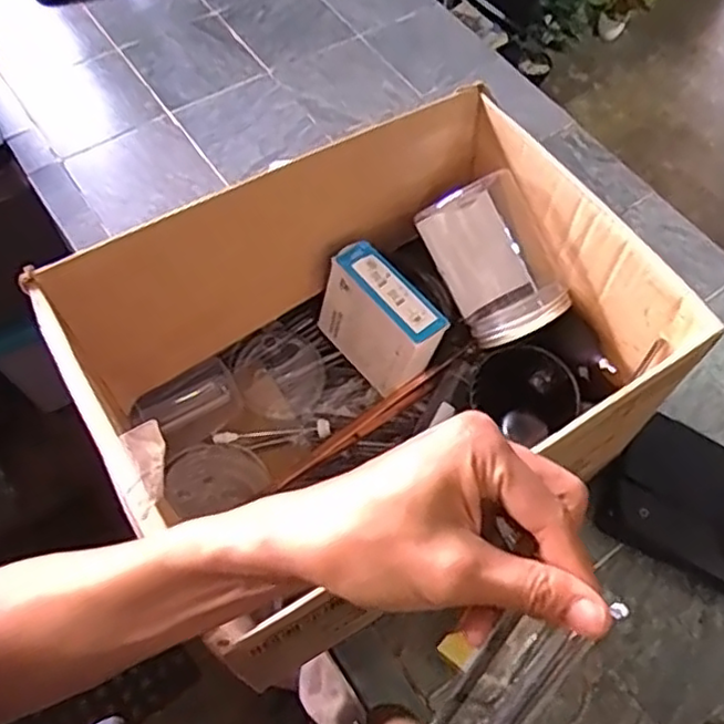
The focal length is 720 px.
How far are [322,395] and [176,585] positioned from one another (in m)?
0.388

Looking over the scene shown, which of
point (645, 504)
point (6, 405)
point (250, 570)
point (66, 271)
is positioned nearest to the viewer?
point (250, 570)

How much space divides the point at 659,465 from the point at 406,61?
719 mm

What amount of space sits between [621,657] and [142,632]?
45.0 centimetres

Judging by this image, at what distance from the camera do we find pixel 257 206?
0.578m

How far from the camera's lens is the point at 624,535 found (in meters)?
0.668

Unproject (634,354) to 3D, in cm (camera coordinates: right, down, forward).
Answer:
(22.4, -0.6, 58.5)

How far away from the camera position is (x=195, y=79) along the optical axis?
1.010m

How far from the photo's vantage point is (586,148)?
0.962m

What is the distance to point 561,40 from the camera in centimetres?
248.6

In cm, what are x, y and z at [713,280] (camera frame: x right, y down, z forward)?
(41.7, -9.7, 84.4)

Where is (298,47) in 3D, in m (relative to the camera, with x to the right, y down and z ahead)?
(-0.092, -0.457, 1.053)

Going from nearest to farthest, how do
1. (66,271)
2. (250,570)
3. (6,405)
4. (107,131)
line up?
1. (250,570)
2. (66,271)
3. (107,131)
4. (6,405)

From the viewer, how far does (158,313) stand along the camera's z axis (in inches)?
23.27

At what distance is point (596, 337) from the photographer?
62.4 cm

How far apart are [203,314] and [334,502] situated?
357mm

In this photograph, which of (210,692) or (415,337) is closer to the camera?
(415,337)

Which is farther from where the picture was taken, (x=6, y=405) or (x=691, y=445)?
(x=6, y=405)

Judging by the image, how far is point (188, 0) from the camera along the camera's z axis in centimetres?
110.1

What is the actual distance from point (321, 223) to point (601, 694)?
47.3 centimetres

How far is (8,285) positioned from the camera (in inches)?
52.48

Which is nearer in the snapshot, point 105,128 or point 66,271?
point 66,271

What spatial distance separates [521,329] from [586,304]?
65 millimetres
